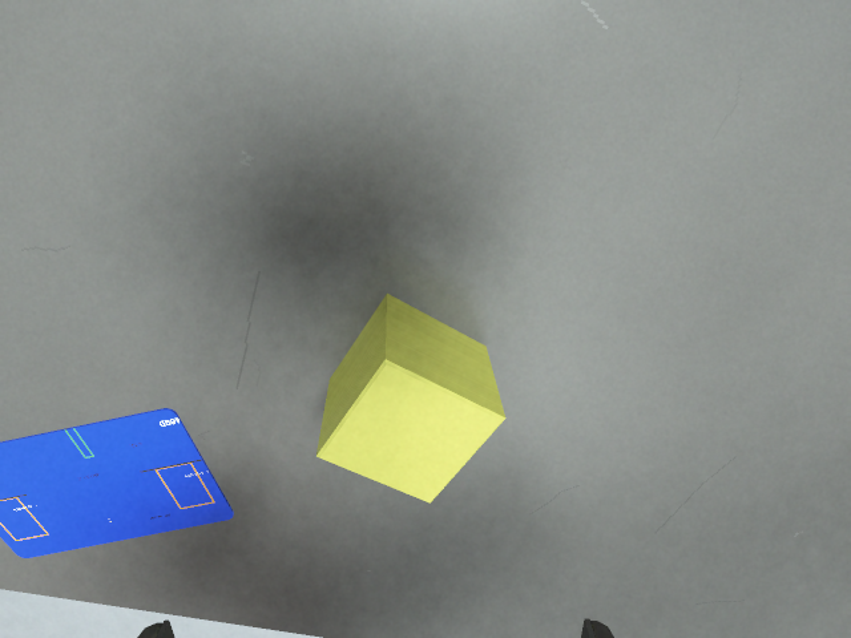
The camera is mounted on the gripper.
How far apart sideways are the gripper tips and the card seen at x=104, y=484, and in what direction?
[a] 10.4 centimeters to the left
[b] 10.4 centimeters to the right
a
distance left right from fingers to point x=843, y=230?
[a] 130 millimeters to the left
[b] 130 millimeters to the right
b
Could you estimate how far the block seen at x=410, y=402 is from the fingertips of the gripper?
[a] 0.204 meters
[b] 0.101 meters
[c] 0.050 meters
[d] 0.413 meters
c
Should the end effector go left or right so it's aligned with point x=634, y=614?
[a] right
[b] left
a
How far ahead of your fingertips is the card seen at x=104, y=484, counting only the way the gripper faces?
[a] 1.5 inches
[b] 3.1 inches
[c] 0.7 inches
b
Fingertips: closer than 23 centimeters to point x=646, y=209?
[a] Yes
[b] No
a
